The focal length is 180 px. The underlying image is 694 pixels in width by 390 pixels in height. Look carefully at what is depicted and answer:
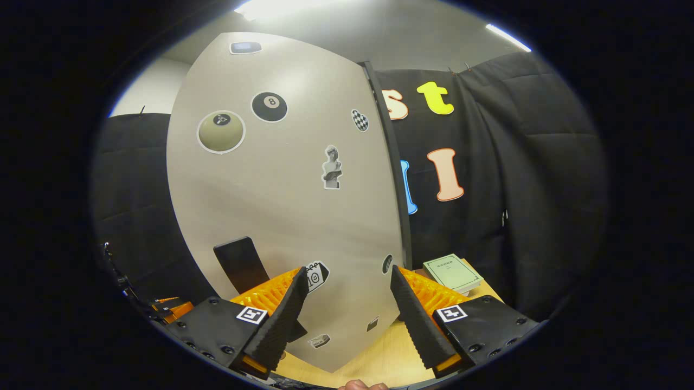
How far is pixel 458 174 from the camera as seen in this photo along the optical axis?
798 millimetres

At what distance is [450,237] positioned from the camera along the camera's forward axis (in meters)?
0.85

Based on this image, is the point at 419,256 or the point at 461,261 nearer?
the point at 461,261

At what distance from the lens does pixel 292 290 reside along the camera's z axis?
0.11 metres

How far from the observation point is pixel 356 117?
269mm

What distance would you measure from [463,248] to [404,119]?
0.92 meters

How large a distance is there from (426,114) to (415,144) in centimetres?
23.1

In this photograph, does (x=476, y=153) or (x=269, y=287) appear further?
(x=476, y=153)

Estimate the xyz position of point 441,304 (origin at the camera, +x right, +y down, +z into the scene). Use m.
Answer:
(0.058, 0.074, 0.077)

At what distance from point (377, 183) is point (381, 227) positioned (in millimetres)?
94

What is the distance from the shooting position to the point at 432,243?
0.87 meters

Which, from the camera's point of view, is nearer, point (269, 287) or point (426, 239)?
point (269, 287)

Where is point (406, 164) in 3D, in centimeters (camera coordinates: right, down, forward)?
(29.4, -19.9, 82.7)

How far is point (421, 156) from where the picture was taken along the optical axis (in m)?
0.82

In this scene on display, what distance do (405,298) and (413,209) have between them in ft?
2.65

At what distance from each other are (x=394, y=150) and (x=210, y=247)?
1.168 feet

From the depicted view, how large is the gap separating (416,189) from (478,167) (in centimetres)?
40.6

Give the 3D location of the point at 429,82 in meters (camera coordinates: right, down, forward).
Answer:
(0.503, -0.825, 0.755)

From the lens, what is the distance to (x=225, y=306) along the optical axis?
61 mm

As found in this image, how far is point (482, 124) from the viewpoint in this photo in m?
0.68

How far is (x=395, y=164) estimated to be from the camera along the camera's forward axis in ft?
1.15

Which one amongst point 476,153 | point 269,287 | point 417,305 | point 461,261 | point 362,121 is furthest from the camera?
point 476,153

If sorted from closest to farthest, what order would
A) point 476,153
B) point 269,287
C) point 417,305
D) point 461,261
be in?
1. point 417,305
2. point 269,287
3. point 461,261
4. point 476,153
